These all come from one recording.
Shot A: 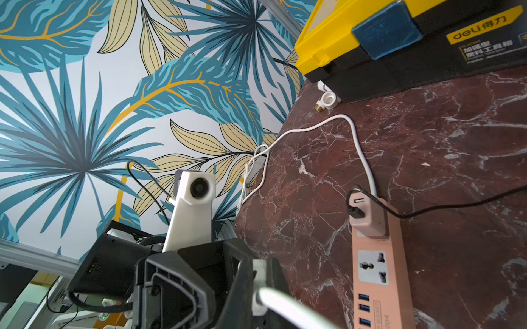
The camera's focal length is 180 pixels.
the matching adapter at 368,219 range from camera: 207 mm
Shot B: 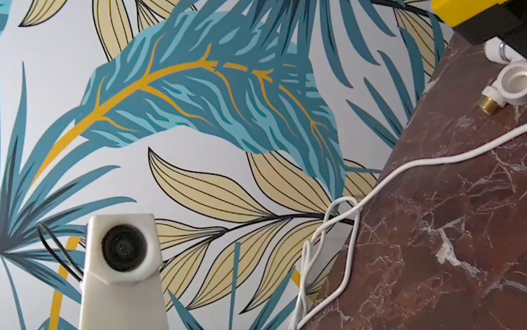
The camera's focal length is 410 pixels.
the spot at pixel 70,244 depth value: 615 mm
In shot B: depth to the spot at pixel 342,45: 737 mm
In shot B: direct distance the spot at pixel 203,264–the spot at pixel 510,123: 454 mm
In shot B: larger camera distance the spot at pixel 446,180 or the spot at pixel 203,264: The spot at pixel 203,264
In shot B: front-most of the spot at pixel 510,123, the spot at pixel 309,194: The spot at pixel 510,123
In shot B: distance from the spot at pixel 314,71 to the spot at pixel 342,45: 64 mm
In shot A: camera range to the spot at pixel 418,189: 248 mm
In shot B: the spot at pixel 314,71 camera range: 723 mm
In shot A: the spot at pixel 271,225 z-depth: 472 mm
